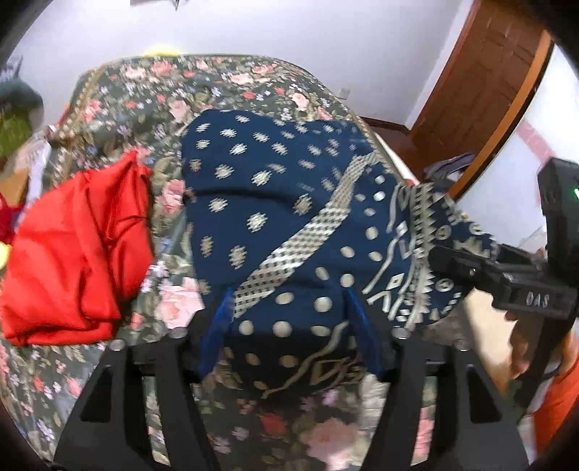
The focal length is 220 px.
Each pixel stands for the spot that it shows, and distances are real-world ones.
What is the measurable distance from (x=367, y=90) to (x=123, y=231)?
1.84m

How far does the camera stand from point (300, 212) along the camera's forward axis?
140 millimetres

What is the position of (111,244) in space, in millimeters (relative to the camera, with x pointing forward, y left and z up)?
(161, 170, -11)

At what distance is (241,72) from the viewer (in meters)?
0.43

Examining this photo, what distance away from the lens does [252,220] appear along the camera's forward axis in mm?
131

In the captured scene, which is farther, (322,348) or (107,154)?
(107,154)

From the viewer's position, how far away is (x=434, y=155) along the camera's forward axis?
1574 millimetres

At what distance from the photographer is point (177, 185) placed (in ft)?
0.82

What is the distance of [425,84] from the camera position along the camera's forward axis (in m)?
1.43

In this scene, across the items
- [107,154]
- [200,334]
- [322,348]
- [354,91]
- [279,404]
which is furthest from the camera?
[354,91]

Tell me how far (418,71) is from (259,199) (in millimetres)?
2125

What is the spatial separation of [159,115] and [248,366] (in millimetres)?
423

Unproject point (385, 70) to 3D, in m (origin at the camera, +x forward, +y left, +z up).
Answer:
(1.266, -0.736, 1.265)

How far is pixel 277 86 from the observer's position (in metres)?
0.38

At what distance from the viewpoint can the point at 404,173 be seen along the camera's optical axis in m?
0.45

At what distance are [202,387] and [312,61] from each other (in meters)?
1.58

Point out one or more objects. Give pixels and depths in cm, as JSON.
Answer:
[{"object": "navy patterned garment", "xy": [275, 203], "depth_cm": 13.8}, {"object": "floral bedspread", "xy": [224, 83], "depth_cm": 39.7}]

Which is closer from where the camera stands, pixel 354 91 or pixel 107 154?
pixel 107 154
